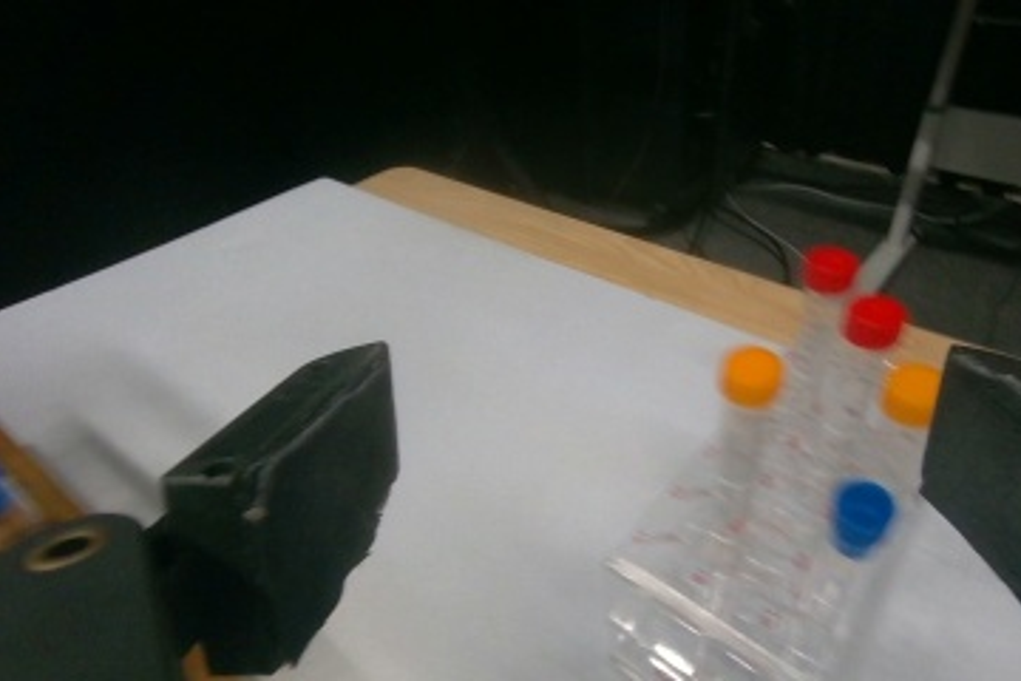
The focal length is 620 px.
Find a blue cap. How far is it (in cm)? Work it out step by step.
Pixel: (863, 503)
Endpoints: (865, 480), (865, 554)
Apparent span = 554 - 480 = 74 px
Physical span ≈ 2.0 cm
Depth = focal length * physical span / apparent span = 620 * 2.0 / 74 = 16.8 cm
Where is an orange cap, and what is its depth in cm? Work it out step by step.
Pixel: (750, 381)
Endpoints: (721, 377), (781, 377)
Apparent span = 781 - 721 = 60 px
Physical span ≈ 1.9 cm
Depth = focal length * physical span / apparent span = 620 * 1.9 / 60 = 19.6 cm
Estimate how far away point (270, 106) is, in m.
1.063
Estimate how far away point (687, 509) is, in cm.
22.4
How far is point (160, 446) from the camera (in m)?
0.352
